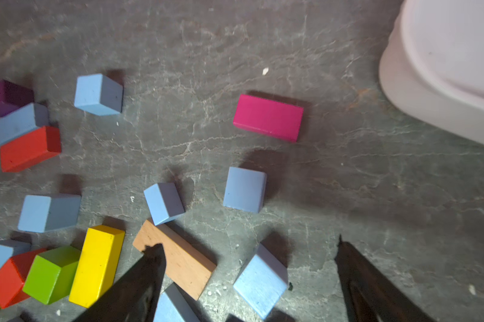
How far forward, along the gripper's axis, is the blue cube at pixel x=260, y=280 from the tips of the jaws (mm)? 27
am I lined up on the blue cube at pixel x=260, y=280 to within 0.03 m Nope.
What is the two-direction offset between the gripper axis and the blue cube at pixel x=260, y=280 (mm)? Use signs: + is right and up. 8, -62
